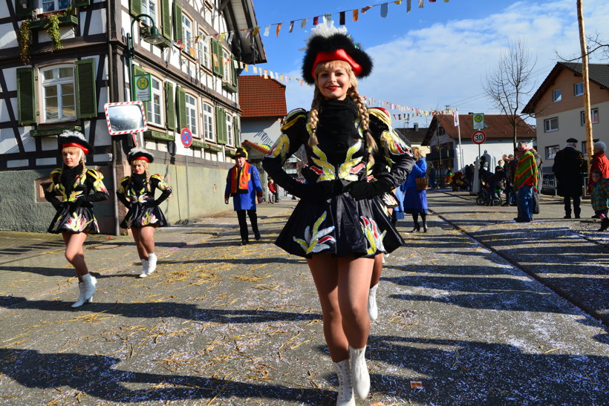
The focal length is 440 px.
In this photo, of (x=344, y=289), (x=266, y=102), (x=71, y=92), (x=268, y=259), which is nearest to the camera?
(x=344, y=289)

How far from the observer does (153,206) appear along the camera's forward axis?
6.06 m

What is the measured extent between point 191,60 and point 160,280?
12.4m

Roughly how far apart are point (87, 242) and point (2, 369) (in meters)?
7.63

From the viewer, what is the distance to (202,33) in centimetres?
1781

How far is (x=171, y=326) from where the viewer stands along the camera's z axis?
383 cm

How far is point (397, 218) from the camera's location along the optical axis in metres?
8.43

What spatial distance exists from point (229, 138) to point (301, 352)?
18944mm

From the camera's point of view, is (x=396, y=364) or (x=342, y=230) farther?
(x=396, y=364)

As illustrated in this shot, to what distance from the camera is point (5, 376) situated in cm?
296

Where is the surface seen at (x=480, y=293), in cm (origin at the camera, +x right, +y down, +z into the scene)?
(179, 92, 447)

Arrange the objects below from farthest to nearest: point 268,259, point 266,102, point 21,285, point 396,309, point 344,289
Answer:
point 266,102 > point 268,259 > point 21,285 > point 396,309 > point 344,289

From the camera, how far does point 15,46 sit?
12680 millimetres

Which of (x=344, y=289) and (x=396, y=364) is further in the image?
(x=396, y=364)

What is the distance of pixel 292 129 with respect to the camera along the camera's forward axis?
2596mm

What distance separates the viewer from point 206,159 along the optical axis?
17.6m

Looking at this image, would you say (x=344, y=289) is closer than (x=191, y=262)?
Yes

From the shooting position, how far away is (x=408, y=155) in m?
2.54

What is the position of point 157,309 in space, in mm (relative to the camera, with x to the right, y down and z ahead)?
(-1464, 1067, 4395)

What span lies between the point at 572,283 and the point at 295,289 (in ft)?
9.68

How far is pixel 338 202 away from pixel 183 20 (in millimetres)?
16044

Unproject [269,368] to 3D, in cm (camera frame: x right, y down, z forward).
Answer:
(-22, 107, 284)

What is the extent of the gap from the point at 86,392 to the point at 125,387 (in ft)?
0.73
